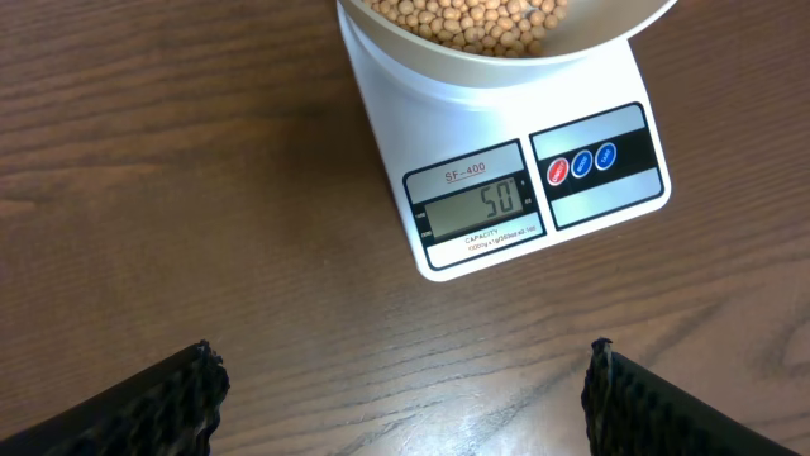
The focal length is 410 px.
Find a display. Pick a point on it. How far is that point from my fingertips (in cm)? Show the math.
Where the fingertips would meet: pixel (404, 374), depth ≈ 9.5 cm
Display: pixel (487, 203), depth ≈ 22.3 cm
Forward = object depth - fingertip depth = 22.3 - 9.5 = 12.8 cm
Right of the fingertips ≈ 4.4 cm
Down from the fingertips ≈ -4.7 cm
Straight-line distance = √(forward² + right² + down²) = √(12.8² + 4.4² + (-4.7)²) = 14.3 cm
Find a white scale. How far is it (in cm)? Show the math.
Pixel: (524, 164)
Opposite edges: (379, 146), (636, 64)
Size in the image = √((636 - 379)² + (146 - 64)²) = 270 px
True size ≈ 15.1 cm
Depth = focal length × true size / size in the image = 410 × 15.1 / 270 = 22.9 cm
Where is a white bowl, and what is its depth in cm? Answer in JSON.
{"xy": [460, 65], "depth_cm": 15.0}
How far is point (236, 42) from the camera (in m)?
0.243
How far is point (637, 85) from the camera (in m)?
0.228
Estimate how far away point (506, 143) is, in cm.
22.3
